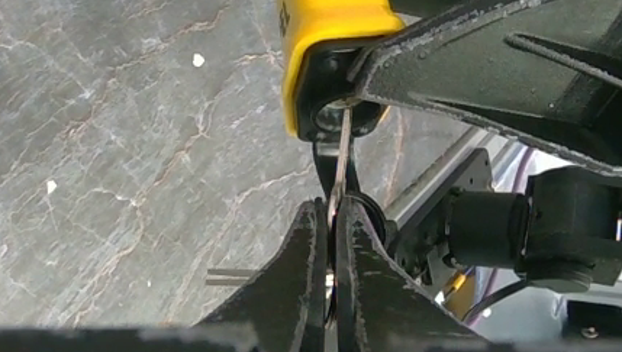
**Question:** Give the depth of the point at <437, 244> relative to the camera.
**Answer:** roughly 49.9 cm

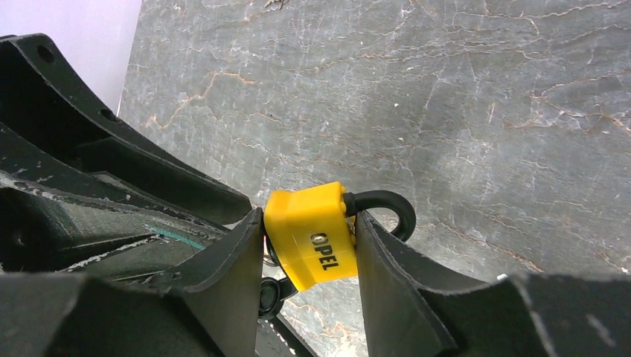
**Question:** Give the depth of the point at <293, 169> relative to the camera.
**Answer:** roughly 30.3 cm

